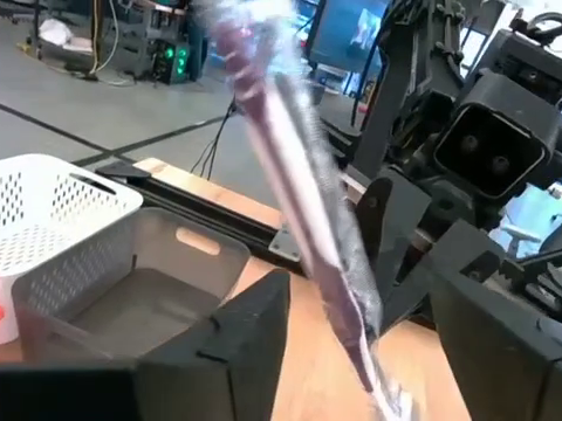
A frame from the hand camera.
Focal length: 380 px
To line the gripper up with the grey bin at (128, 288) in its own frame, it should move 23 cm to the left and 17 cm down.
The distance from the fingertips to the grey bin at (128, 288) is 39 cm.
